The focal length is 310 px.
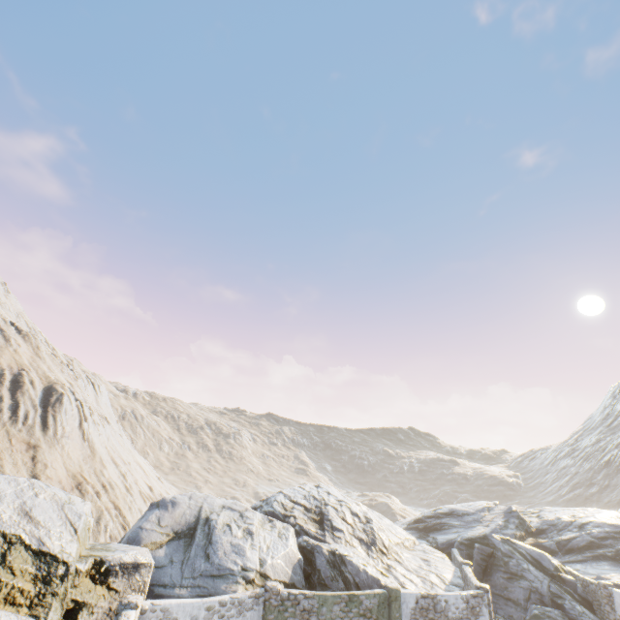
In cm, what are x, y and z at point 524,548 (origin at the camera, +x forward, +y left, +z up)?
(2525, -1748, -1945)

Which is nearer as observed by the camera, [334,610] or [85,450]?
[334,610]

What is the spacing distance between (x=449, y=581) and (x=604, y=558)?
17.4 m

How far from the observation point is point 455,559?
83.7 feet

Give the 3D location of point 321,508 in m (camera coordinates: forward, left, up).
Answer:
(25.73, -0.92, -16.45)

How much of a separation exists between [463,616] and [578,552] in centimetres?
2121

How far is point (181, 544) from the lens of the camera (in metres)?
16.5

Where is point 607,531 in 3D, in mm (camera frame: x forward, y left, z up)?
(29438, -28288, -21020)

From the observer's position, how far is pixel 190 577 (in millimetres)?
14430

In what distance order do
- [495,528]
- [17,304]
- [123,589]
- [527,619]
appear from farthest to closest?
[17,304]
[495,528]
[527,619]
[123,589]

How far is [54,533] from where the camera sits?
11.8m

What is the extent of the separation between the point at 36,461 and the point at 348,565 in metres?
28.0

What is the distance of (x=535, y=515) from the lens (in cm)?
3572

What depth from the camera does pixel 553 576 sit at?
23.4 metres

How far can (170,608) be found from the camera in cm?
1205

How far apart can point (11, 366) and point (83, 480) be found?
16.3 metres

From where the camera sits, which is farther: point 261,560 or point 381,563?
point 381,563

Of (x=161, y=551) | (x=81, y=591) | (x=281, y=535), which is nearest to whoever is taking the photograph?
(x=81, y=591)

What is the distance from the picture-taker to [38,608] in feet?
32.6

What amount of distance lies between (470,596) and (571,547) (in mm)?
20713

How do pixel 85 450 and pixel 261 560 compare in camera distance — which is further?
pixel 85 450

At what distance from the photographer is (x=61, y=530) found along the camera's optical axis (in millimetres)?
12078

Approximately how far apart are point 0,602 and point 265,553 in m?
10.9
